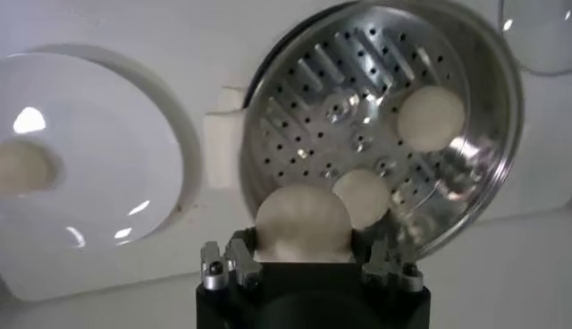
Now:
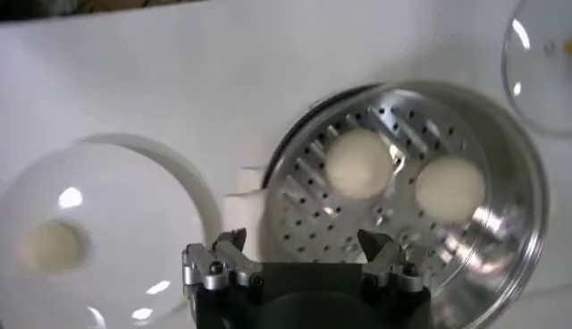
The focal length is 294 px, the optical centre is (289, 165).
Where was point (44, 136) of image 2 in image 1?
out of view
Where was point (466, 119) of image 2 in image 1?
[458, 46]
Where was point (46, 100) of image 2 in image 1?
out of view
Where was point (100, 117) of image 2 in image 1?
[53, 23]
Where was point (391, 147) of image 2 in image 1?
[378, 72]
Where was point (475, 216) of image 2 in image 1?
[450, 146]
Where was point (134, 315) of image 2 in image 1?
[116, 235]
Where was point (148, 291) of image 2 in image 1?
[130, 213]
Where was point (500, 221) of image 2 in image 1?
[472, 152]
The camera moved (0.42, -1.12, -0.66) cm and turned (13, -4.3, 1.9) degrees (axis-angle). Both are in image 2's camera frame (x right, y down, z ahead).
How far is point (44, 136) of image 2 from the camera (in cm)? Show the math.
Match in image 1: out of view, so can't triangulate
Depth by eye ≈ 44.2 cm
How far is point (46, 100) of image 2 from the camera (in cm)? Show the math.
Match in image 1: out of view, so can't triangulate
Depth by eye ≈ 43.1 cm
